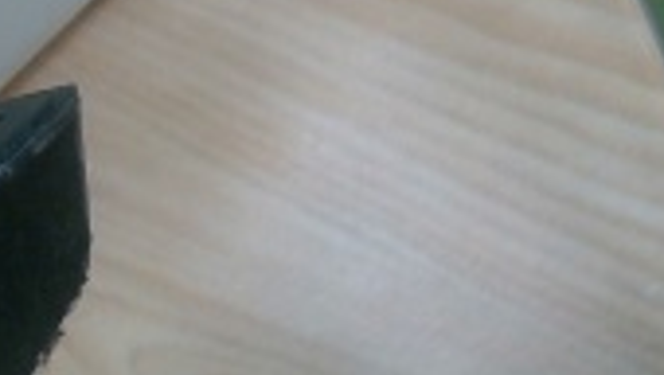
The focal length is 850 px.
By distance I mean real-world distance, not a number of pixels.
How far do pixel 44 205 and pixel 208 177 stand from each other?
0.374ft

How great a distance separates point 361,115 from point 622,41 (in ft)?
0.218

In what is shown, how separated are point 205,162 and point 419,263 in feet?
0.193

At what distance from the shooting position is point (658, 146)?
18.5cm

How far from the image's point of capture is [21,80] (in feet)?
0.755

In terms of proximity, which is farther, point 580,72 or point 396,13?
point 396,13

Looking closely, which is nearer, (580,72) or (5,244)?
(5,244)

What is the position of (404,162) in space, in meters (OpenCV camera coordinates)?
(0.016, -0.006, 0.194)

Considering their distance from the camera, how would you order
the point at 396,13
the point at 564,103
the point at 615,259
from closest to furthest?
1. the point at 615,259
2. the point at 564,103
3. the point at 396,13

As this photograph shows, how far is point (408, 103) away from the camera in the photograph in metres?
0.203

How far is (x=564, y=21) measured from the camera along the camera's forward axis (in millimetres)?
211

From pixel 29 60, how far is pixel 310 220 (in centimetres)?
9.5

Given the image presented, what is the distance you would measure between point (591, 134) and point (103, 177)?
4.51 inches

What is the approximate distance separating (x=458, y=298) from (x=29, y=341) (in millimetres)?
104

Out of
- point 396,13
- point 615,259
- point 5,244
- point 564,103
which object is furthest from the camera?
point 396,13

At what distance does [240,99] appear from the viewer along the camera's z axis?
0.213 metres

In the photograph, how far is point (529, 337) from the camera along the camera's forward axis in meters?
0.164

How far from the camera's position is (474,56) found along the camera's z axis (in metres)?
0.209

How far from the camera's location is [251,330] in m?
0.175

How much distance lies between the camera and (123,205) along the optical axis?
199mm

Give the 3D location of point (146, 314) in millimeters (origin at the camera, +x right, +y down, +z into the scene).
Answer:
(-39, 26, 181)

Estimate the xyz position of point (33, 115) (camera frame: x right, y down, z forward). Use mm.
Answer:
(-31, -8, 87)

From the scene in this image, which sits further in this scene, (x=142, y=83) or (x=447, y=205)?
(x=142, y=83)
